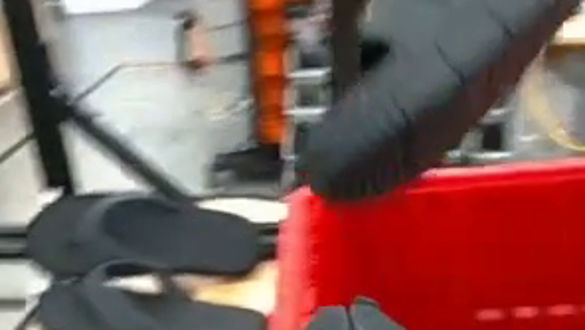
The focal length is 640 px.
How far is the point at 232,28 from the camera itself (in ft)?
8.884

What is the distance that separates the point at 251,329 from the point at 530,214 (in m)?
0.305

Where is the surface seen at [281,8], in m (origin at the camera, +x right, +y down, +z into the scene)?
(-0.043, -0.590, 2.493)

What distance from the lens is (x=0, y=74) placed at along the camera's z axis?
144.51 inches

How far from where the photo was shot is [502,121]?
2336 mm

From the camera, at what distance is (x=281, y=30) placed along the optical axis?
254.4 cm

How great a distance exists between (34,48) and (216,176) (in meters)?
2.213

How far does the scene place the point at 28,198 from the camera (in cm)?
291.2

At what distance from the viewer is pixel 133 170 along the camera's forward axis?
78.9 centimetres

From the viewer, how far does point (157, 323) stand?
67.2 centimetres

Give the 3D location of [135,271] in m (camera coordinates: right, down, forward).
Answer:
(-0.182, 0.124, 0.725)

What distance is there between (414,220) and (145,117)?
3.433 m

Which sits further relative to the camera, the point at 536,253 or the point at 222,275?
the point at 222,275

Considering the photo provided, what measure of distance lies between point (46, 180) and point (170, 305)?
0.236 metres

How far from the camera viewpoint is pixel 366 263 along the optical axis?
0.555 m

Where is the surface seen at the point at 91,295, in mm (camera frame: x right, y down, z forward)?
(-217, 141, 673)

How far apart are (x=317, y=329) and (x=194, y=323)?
2.005 feet

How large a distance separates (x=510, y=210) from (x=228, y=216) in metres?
0.384

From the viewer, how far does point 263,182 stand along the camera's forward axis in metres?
2.848

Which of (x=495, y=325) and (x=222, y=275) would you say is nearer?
(x=495, y=325)

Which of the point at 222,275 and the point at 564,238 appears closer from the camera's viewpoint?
the point at 564,238
